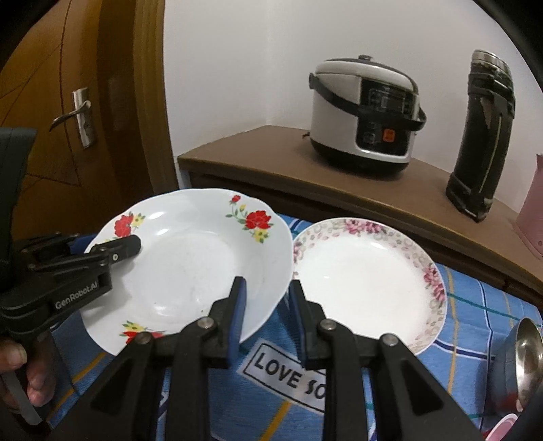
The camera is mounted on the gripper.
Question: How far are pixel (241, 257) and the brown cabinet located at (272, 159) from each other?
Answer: Approximately 251 mm.

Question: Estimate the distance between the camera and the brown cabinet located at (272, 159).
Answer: Approximately 365 mm.

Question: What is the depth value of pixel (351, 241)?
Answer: Approximately 239 mm.

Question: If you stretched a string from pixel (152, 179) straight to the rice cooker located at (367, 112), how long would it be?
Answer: Approximately 396 mm.

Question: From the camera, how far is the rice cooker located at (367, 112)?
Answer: Approximately 246 mm.

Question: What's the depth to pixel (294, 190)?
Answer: Approximately 312 mm.

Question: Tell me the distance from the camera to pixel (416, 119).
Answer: Approximately 249 mm.

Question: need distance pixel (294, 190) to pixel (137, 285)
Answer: Approximately 249 mm.

